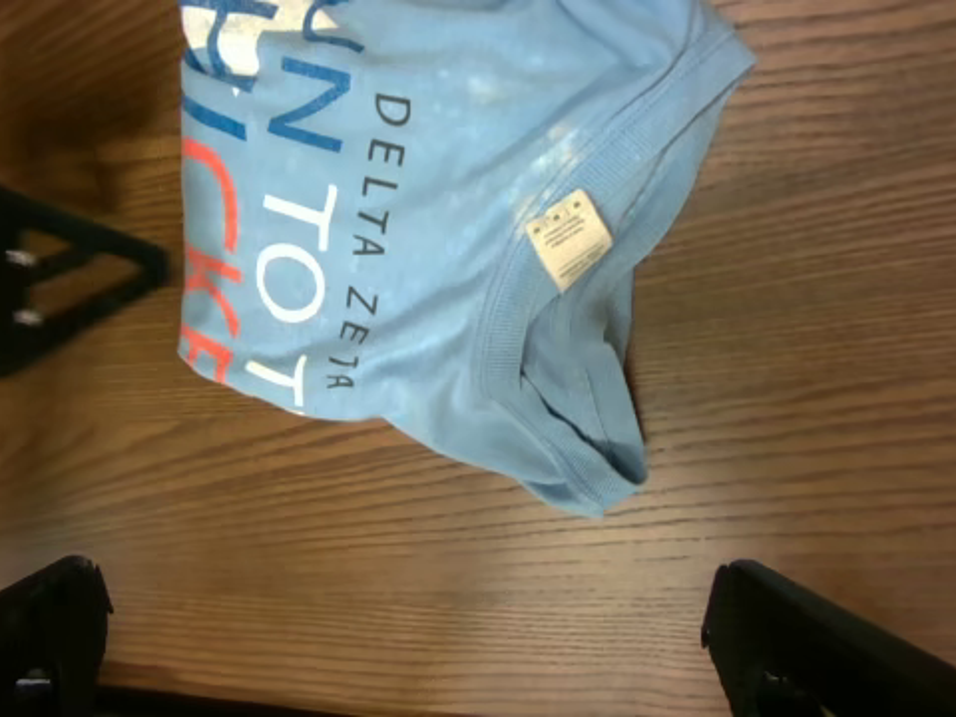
Prompt: Teleop here, how wide is the collar label so I can set the jaws? A rough figure will do.
Response: Best guess: 1 inch.

